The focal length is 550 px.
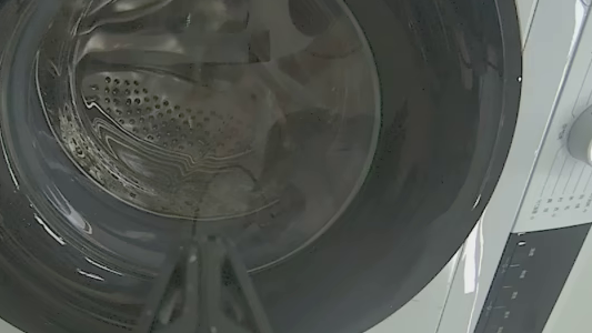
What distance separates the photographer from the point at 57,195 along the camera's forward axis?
0.480 m

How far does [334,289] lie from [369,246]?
5.1 cm

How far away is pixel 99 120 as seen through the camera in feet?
1.620

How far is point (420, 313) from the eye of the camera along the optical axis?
0.562 meters

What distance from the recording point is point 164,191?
1.740 ft

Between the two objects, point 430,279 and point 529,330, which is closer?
point 430,279

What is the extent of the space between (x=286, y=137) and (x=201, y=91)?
3.34 inches

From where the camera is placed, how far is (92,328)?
491 mm

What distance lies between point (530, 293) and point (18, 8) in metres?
0.539

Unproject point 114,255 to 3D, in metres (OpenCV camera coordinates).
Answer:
(-0.175, 0.086, 0.506)

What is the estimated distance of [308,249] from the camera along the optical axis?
50.3 centimetres

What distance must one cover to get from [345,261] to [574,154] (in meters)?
0.208

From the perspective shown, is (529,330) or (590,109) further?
(529,330)

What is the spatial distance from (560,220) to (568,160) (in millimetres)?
65

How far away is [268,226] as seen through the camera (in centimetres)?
52.3

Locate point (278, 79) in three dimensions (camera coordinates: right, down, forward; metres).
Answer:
(-0.017, -0.073, 0.472)

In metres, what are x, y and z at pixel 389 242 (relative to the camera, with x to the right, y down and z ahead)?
(0.078, 0.066, 0.482)

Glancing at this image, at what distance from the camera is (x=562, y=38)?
1.467ft

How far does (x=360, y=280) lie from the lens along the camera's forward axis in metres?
0.494

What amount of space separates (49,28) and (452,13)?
0.305m
